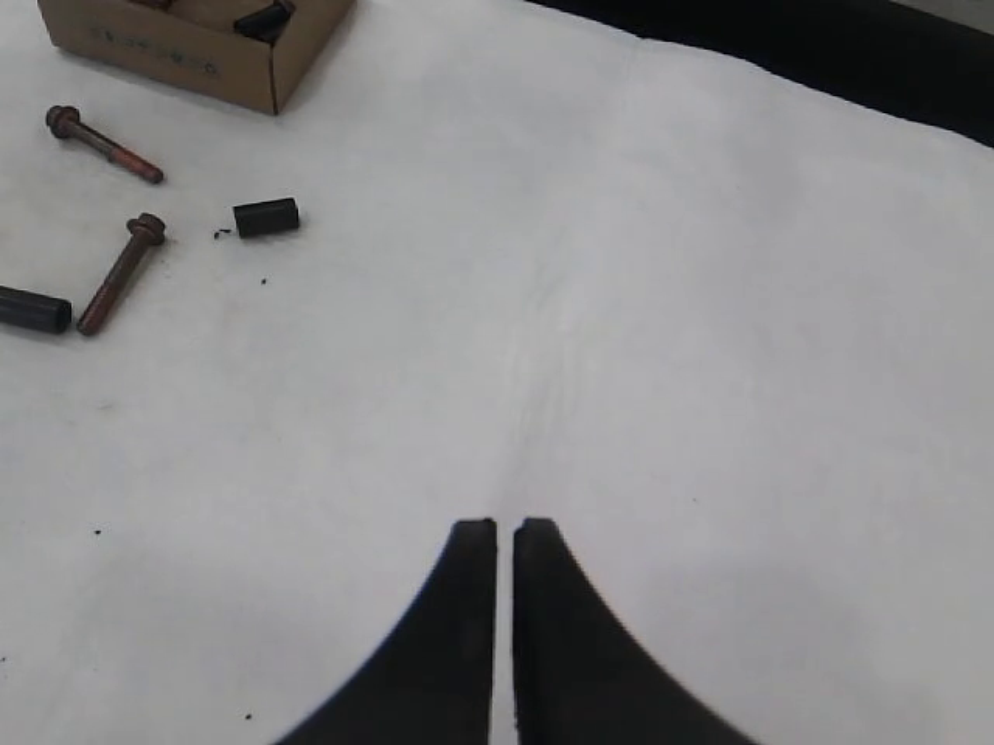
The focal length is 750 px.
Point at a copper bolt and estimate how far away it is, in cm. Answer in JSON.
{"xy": [64, 123], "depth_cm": 44.9}
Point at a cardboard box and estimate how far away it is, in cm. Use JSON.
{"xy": [184, 45], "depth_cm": 46.9}
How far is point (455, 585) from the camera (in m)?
0.09
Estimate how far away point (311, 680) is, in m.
0.33
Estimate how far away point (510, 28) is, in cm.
58.5
